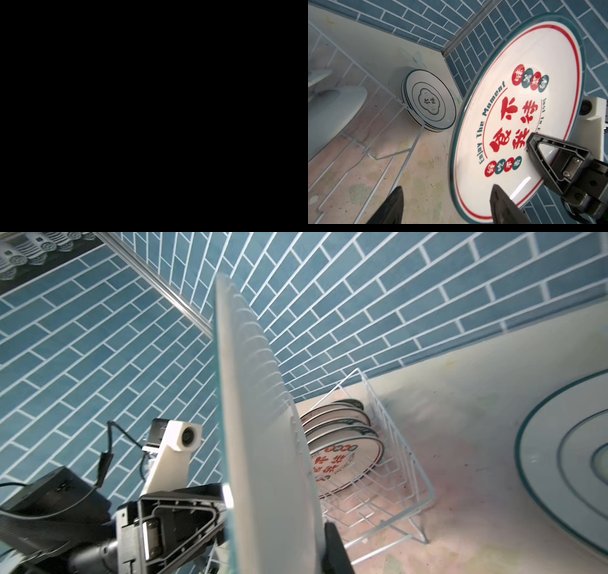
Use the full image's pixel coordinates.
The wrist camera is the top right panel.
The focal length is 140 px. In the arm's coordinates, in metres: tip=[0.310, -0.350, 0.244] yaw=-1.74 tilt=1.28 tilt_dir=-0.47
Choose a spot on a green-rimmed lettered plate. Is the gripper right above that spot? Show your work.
Green-rimmed lettered plate: pixel (522, 77)
Going straight down, the gripper lands at: (340, 217)
Offset right in the image ≈ 0.038 m
Offset up in the image ≈ 0.086 m
Image right, in the arm's axes = (cos(yaw), sin(yaw)) = (cos(-1.74), sin(-1.74)) = (-0.168, -0.986)
Image up, in the arm's axes = (-sin(yaw), cos(yaw)) = (0.986, -0.168)
Move = offset right × image right + offset up × image up = 0.038 × (-0.168, -0.986) + 0.086 × (0.986, -0.168) = (0.078, -0.052) m
Target = tip + move = (0.310, -0.350) + (0.078, -0.052) = (0.388, -0.402) m
Length of the move = √(0.078² + (-0.052)²) = 0.094 m
Lined up (within 0.02 m)? 0.094 ≥ 0.02, so no
